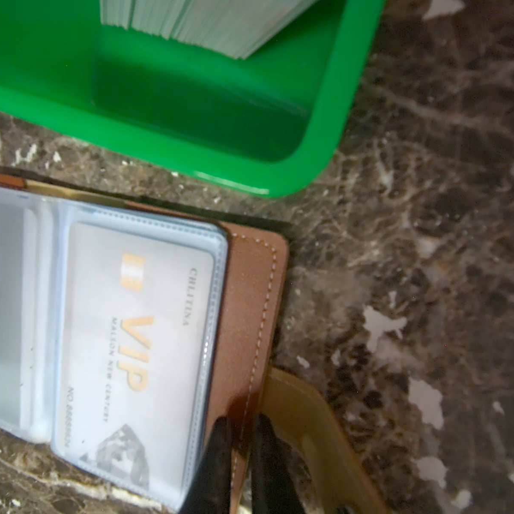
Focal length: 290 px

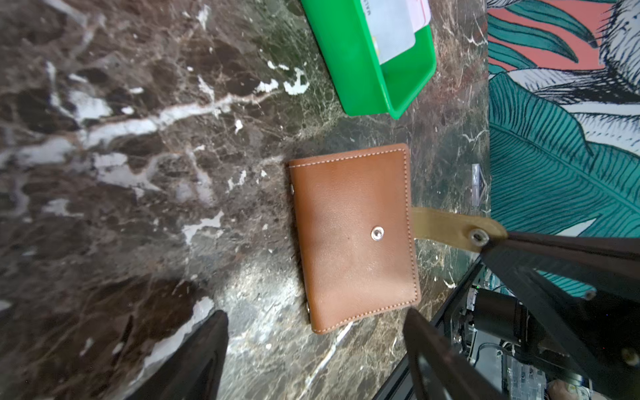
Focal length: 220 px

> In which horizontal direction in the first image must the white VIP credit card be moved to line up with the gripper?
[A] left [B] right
[B]
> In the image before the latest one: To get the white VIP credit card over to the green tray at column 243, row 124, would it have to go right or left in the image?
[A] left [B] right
[B]
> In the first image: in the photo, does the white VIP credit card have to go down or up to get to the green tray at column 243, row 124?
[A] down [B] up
[B]
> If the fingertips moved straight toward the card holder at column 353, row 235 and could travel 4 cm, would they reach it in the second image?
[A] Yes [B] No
[B]
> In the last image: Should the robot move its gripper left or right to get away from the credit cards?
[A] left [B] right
[A]
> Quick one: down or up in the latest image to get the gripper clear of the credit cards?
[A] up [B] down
[B]
